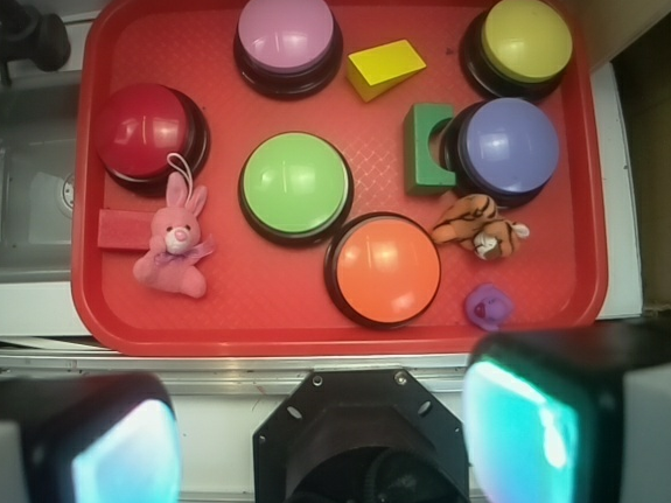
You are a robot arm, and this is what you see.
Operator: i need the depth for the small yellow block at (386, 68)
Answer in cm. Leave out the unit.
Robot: 29.6
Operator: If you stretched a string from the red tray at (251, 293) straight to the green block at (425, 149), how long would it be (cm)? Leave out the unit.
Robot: 16.8
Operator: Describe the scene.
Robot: A red tray holds six round buttons with black bases, in red, purple, green, orange, blue and yellow. Among them are a few coloured blocks, a pink plush bunny, a striped tiger toy and a small purple toy. Dark gripper parts show along the bottom of the view.
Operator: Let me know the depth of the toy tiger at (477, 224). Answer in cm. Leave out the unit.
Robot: 27.9
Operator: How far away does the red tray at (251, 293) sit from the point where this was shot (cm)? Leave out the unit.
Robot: 29.5
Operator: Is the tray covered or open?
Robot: The tray is open, with its contents in view.
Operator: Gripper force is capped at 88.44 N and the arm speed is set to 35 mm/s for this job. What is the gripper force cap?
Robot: 88.44 N
